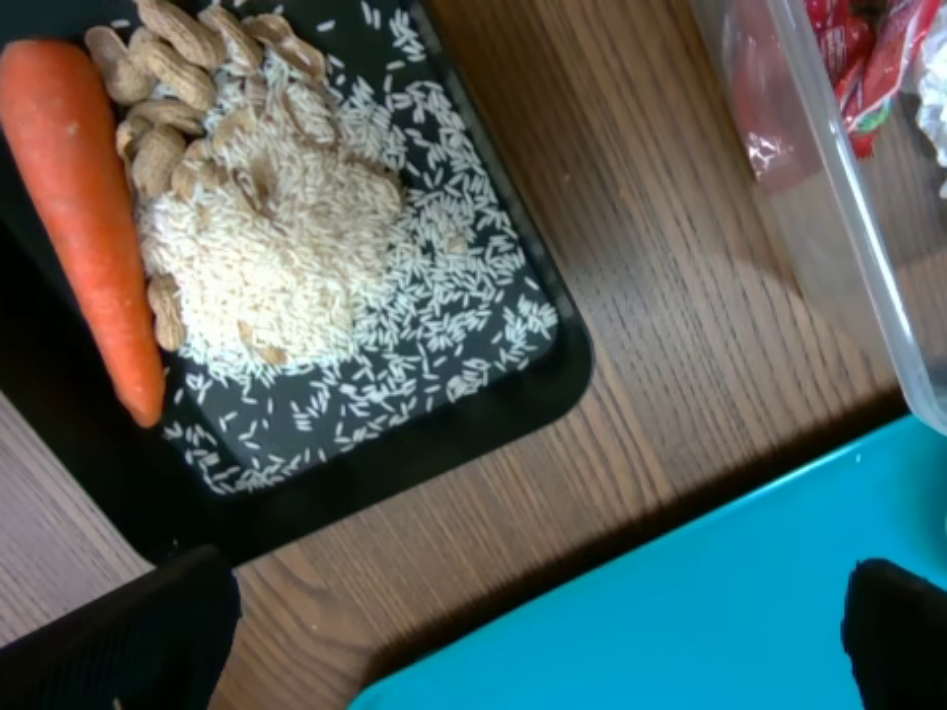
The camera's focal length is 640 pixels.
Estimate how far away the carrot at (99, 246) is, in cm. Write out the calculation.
Actual size: about 13.3 cm
Edges: (31, 41), (157, 420)
Apparent size = sqrt((157 - 31)^2 + (420 - 41)^2) = 399 px
Depth = focal length * actual size / apparent size = 640 * 13.3 / 399 = 21.3 cm
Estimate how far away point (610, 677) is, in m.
0.31
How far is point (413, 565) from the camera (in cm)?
29.2
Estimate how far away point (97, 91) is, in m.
0.21
